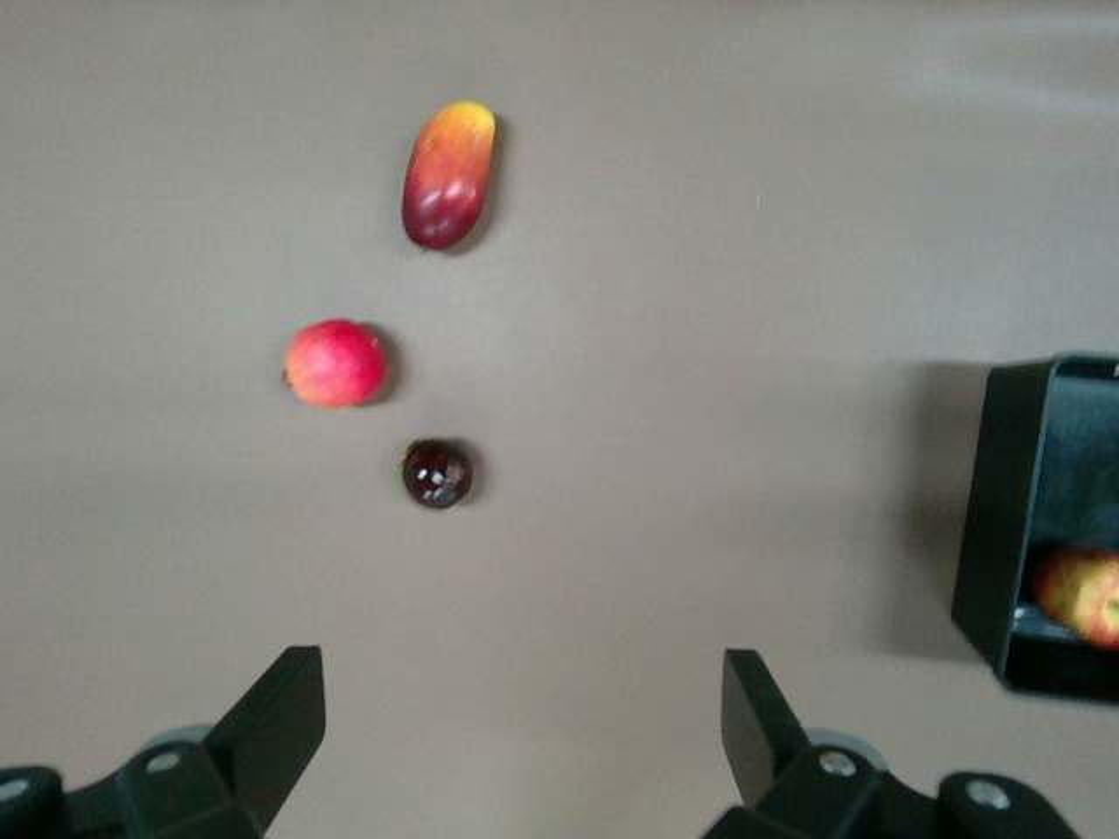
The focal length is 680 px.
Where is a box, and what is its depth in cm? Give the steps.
Location: (1023, 507)
Edge pixels: (1035, 362), (1035, 694)
Apparent size = 694 - 362 = 332 px
Actual size ≈ 23.5 cm
Distance = focal length * actual size / apparent size = 680 * 23.5 / 332 = 48.1 cm
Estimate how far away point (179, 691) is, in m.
0.67
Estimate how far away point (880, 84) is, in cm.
53.1
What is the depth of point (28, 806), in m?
0.09
